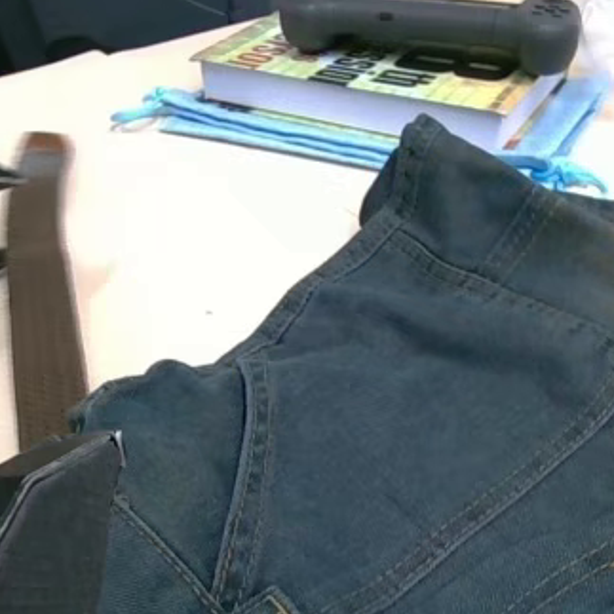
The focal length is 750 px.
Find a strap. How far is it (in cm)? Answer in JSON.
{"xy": [48, 346], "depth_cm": 34.9}
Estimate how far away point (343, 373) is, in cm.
31.3
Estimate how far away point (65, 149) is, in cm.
50.5
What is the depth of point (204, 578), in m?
0.231
